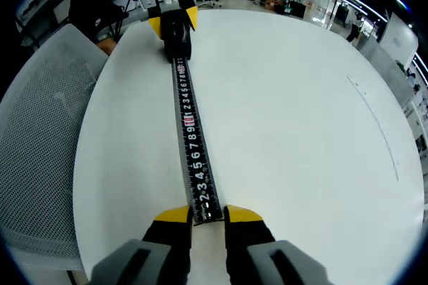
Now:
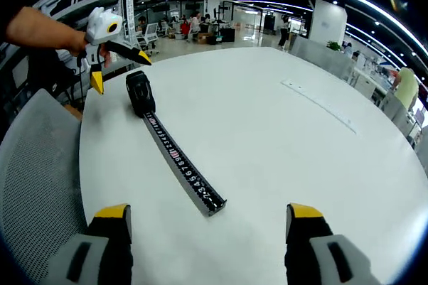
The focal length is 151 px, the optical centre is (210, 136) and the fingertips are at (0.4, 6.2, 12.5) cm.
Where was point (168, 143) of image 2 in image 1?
[188, 102]
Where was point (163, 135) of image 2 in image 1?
[186, 90]
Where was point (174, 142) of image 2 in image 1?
[195, 104]
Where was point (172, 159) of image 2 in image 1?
[183, 127]
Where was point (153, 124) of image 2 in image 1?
[179, 73]
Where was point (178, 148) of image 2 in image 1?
[197, 113]
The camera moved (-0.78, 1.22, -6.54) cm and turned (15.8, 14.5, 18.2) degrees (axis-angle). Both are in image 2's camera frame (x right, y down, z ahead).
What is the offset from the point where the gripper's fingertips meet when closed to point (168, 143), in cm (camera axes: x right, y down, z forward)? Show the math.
In image 1: (188, 102)
Lens distortion: small
With the camera's turn undone = (188, 102) rotated by (-15.8, -14.5, -18.2) degrees = (144, 158)
Parallax in x = 144 - 168 = -24 px
Pixels from centre = 144 - 210 = -66 px
Depth = (focal length * move right - pixels from centre * move ahead) / parallax = (151 * (-0.78) - (-66) * (-6.54)) / (-24) = (-117.78 - 431.64) / (-24) = -549.42 / (-24) = 22.9 cm
Right of the camera = (x - centre x) * depth / focal length = (168 - 210) * 22.9 / 151 = -6.4 cm
Down from the camera = (y - centre y) * depth / focal length = (143 - 136) * 22.9 / 151 = 1.1 cm
Offset = (right, down, depth) - fingertips = (-6.4, 1.1, 22.9) - (0.4, 6.2, 12.5) = (-6.8, -5.1, 10.4) cm
Between the fingers? no
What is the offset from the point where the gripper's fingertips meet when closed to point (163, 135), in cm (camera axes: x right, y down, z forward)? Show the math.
In image 1: (186, 90)
Lens distortion: small
With the camera's turn undone = (186, 90) rotated by (-15.8, -14.5, -18.2) degrees = (139, 147)
Parallax in x = 139 - 163 = -24 px
Pixels from centre = 139 - 210 = -71 px
Depth = (focal length * move right - pixels from centre * move ahead) / parallax = (151 * (-0.78) - (-71) * (-6.54)) / (-24) = (-117.78 - 464.34) / (-24) = -582.12 / (-24) = 24.3 cm
Right of the camera ≈ -7.9 cm
Down from the camera ≈ -0.1 cm
Offset = (right, down, depth) - fingertips = (-7.9, -0.1, 24.3) - (0.4, 6.2, 12.5) = (-8.3, -6.3, 11.8) cm
Between the fingers? no
